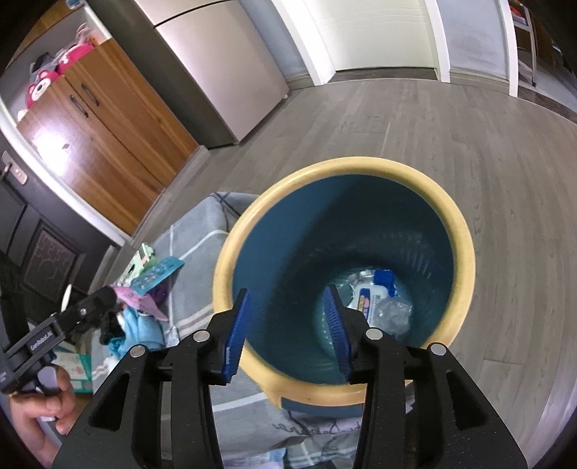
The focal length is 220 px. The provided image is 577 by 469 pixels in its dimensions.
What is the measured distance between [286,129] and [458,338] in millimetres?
972

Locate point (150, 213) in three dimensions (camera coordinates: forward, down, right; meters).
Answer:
(0.907, -0.120, -0.662)

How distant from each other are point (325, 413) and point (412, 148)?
0.69 meters

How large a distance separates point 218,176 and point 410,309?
2.917 feet

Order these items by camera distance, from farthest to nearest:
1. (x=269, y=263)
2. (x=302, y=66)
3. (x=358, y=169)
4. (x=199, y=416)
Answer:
(x=302, y=66) → (x=269, y=263) → (x=358, y=169) → (x=199, y=416)

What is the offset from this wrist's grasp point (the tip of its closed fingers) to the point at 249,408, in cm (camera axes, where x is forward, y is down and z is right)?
(4.1, 13.2, -4.1)

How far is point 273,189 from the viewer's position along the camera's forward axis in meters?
0.28

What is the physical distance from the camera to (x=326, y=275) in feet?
1.33

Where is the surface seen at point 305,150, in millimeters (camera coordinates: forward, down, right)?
(764, -321, 62)

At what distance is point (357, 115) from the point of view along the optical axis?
0.77 metres

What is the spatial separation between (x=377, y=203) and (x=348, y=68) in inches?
56.31

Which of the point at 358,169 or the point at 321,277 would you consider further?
the point at 321,277

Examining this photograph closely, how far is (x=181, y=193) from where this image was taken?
3.303 feet

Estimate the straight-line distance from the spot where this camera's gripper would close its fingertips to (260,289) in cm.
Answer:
16.3

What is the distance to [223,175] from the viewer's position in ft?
2.99

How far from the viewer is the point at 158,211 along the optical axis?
3.098 feet

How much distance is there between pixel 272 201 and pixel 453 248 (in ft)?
0.69

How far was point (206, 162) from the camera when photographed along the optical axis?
1074 mm

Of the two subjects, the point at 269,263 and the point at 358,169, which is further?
the point at 269,263

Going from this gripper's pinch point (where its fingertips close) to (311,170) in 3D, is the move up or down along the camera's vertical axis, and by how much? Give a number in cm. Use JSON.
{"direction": "up", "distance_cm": 12.1}

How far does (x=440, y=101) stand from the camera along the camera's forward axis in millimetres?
634

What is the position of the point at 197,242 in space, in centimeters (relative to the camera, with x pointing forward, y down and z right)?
(34.2, 0.6, -15.0)

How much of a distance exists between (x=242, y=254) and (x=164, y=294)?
0.17 meters

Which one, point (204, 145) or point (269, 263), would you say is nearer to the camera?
point (269, 263)

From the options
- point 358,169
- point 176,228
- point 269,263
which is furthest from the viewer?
point 176,228

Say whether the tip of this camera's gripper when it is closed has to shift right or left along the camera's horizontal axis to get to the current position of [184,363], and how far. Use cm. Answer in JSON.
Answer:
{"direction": "left", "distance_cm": 3.5}

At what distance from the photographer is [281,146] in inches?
33.32
